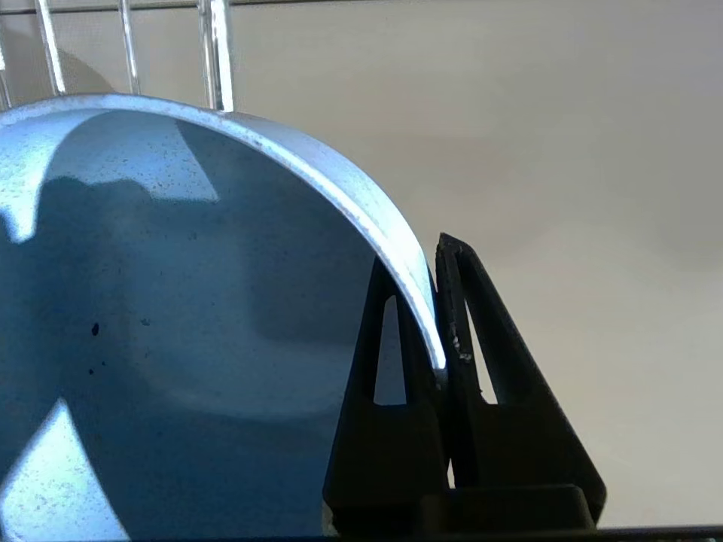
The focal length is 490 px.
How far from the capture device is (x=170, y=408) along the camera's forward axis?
0.570ft

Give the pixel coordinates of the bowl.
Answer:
(135, 300)

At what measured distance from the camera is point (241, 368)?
173mm

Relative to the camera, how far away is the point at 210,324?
0.17 m

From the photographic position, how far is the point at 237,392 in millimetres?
174

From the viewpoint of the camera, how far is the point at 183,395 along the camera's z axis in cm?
17.5
